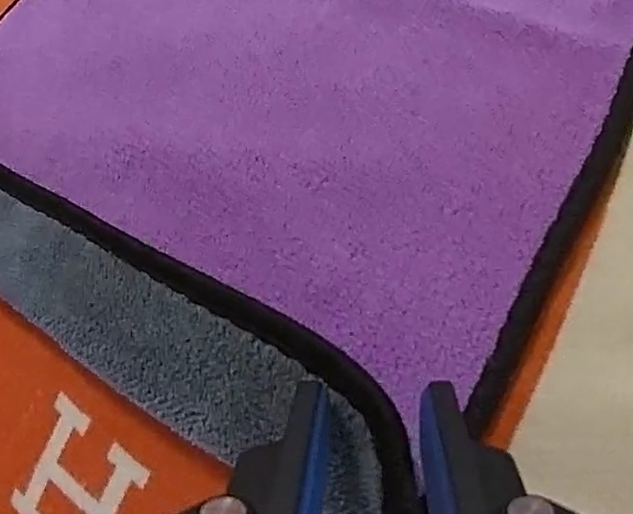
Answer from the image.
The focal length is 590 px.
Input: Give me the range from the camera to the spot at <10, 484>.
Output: It's about 0.171 m away.
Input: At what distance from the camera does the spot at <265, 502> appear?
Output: Around 0.081 m.
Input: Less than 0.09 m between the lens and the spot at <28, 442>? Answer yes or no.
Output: No.
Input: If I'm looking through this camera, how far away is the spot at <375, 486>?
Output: 0.118 m or so.
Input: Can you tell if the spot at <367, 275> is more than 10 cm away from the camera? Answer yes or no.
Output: Yes.
